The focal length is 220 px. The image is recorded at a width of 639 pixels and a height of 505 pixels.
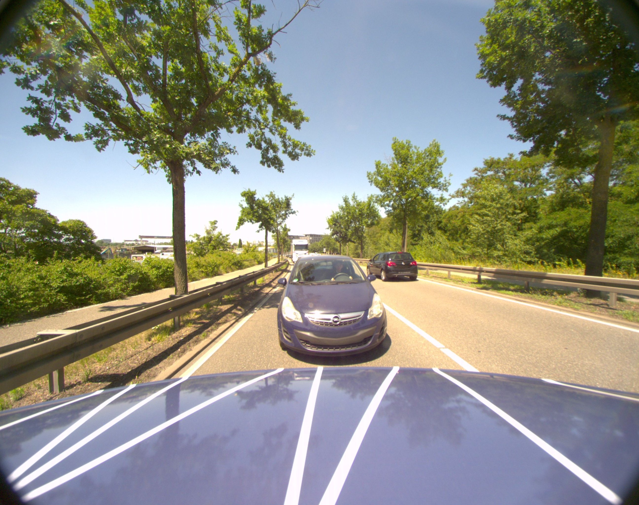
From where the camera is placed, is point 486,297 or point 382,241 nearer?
point 486,297

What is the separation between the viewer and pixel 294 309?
3255mm

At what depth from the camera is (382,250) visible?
40383mm

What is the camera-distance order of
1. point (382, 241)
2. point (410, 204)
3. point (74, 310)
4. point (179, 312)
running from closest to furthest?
1. point (179, 312)
2. point (74, 310)
3. point (410, 204)
4. point (382, 241)

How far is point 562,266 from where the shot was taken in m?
11.6

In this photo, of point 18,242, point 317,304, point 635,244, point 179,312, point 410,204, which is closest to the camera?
point 317,304

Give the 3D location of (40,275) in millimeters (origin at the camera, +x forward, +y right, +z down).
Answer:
(5996, -7499, 538)

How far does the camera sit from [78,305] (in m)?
6.04

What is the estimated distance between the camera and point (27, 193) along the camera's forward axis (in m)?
9.91

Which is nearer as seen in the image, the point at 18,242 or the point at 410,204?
the point at 18,242

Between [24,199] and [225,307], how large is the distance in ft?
37.9

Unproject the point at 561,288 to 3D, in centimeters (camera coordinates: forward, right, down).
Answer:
(567, 607, 84)

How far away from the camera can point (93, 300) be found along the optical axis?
6.37 m

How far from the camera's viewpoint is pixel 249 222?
15.8m

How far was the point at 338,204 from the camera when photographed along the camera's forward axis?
29.0 m

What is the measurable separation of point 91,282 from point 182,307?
4.90 metres

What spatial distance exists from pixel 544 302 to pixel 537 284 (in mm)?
511

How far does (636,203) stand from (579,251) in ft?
26.4

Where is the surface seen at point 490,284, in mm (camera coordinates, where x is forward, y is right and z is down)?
(9701, 7351, 1279)

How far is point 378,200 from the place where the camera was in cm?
1719

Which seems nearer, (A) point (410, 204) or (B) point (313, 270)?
(B) point (313, 270)

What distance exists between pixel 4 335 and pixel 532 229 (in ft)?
93.4

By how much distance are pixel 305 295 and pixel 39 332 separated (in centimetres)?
558
